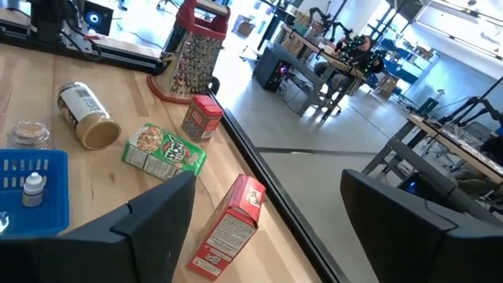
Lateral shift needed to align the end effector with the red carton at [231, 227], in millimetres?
I'd say 32 millimetres left.

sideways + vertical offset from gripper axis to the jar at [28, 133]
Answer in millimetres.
The sideways and vertical offset from the gripper's axis to the jar at [28, 133] is 285 millimetres left and 47 millimetres down.

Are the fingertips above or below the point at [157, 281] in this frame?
The fingertips appear above the point at [157, 281] in the frame.

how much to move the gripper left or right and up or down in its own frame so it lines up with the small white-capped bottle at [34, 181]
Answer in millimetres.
The gripper should go 254 millimetres left and 89 millimetres down.

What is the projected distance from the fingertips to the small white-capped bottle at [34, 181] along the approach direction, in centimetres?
15.4 centimetres forward.

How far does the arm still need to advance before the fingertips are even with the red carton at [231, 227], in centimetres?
About 13.7 centimetres along the axis.

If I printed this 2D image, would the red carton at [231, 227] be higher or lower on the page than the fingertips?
The red carton at [231, 227] is lower in the 2D image.

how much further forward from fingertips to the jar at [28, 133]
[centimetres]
Around 19.8 centimetres to go.

